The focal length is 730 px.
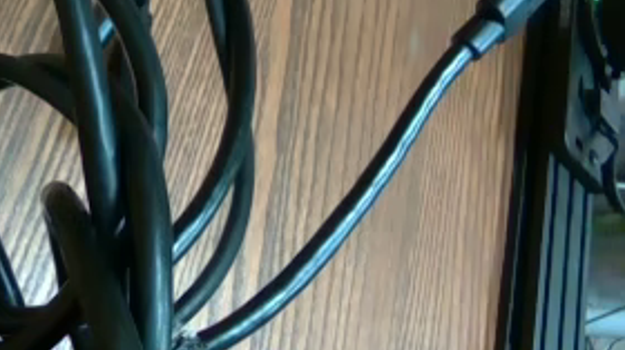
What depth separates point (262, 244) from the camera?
0.270 meters

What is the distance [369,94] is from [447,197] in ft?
0.253

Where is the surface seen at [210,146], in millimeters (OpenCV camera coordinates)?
(-36, -10, 252)

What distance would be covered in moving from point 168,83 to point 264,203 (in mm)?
61

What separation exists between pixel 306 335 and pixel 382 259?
6.1 centimetres

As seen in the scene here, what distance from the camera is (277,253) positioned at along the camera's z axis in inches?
10.86

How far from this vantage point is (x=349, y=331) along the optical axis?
307 mm

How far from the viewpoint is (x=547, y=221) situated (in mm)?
424

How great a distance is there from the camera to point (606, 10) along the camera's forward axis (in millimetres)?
448

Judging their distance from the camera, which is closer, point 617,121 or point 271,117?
point 271,117

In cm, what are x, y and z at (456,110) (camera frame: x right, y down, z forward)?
(7.1, -3.4, 39.4)

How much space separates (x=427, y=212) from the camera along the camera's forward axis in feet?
1.190

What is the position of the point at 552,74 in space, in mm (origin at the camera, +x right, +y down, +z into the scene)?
(133, -58, 447)

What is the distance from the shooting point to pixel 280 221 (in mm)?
279

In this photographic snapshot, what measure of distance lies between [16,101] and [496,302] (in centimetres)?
29.2

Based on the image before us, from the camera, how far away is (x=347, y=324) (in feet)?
1.002

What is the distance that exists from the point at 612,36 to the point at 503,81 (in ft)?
0.214

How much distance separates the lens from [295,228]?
28.6cm
